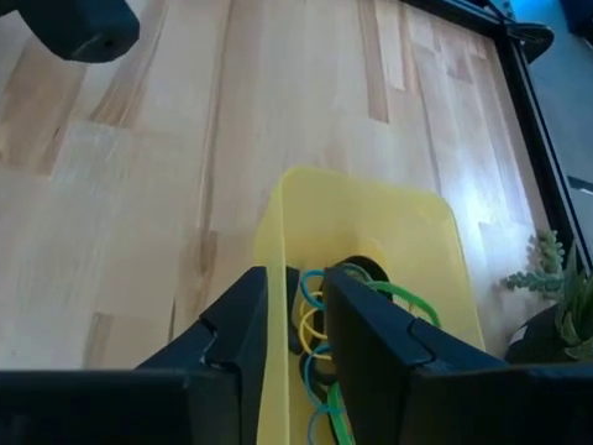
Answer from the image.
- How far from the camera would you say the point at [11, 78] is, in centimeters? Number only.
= 25.4
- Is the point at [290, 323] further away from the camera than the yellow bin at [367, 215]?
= No
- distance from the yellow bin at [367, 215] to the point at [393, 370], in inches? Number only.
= 8.9
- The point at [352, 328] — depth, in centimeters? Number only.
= 8.5
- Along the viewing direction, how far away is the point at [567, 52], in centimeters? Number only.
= 269.3
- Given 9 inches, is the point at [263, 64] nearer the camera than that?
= No
